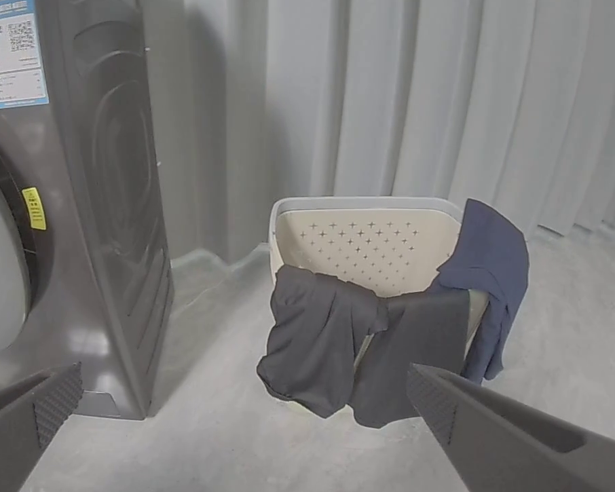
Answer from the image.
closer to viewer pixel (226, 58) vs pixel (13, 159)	pixel (13, 159)
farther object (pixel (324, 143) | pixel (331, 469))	pixel (324, 143)
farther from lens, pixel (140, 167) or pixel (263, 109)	pixel (263, 109)
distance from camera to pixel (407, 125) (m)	0.99
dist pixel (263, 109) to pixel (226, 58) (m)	0.20
